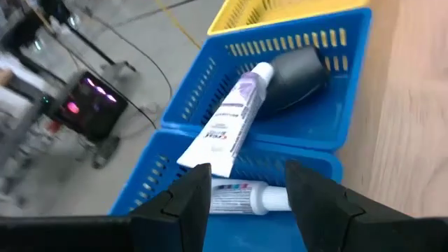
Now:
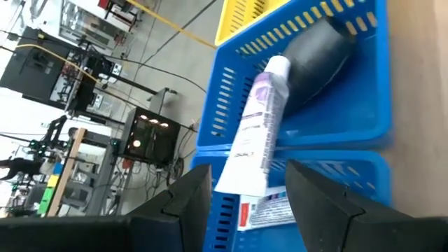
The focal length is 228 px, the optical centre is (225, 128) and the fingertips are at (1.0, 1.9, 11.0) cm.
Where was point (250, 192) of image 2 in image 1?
[215, 171]
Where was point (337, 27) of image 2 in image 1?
[319, 57]
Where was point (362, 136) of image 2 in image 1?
[323, 145]
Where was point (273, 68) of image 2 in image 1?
[259, 72]
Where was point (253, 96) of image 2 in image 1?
[237, 89]
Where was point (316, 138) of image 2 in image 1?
[283, 138]
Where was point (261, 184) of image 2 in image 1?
[227, 166]
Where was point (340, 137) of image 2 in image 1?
[303, 142]
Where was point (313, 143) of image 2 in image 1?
[280, 142]
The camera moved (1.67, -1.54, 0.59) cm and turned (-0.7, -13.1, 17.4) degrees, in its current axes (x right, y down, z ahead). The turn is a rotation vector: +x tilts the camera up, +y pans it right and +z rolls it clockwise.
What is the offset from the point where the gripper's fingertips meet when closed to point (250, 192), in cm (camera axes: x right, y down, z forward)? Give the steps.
Same point in image 1: (215, 171)
Lens distortion: small
Without the rotation = (215, 171) rotated by (0.7, 13.1, -17.4) degrees = (280, 162)
Parallax in x = 280 - 250 = 30 px
Pixels from centre = 280 - 225 = 55 px
Depth = (focal length * move right - pixels from centre * move ahead) / parallax = (228 * 1.67 - 55 * 0.59) / 30 = (380.76 - 32.45) / 30 = 348.31 / 30 = 11.6 cm
Right of the camera = (x - centre x) * depth / focal length = (250 - 225) * 11.6 / 228 = 1.3 cm
Down from the camera = (y - centre y) * depth / focal length = (192 - 128) * 11.6 / 228 = 3.3 cm
From the fingertips = (right, down, depth) - fingertips = (1.3, 3.3, 11.6) - (1.0, 1.9, 11.0) = (0.3, 1.4, 0.6) cm
Between the fingers? maybe
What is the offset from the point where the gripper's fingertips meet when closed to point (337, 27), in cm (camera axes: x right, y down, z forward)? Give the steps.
Same point in image 1: (319, 57)
Lens distortion: small
Without the rotation = (319, 57) rotated by (0.7, 13.1, -17.4) degrees = (356, 9)
Parallax in x = 356 - 337 = 19 px
Pixels from centre = 356 - 225 = 131 px
Depth = (focal length * move right - pixels from centre * move ahead) / parallax = (228 * 1.67 - 131 * 0.59) / 19 = (380.76 - 77.29) / 19 = 303.47 / 19 = 16.0 cm
Right of the camera = (x - centre x) * depth / focal length = (337 - 225) * 16.0 / 228 = 7.9 cm
Down from the camera = (y - centre y) * depth / focal length = (27 - 128) * 16.0 / 228 = -7.1 cm
From the fingertips = (right, down, depth) - fingertips = (7.9, -7.1, 16.0) - (1.0, 1.9, 11.0) = (6.9, -9.0, 5.0) cm
Between the fingers? no
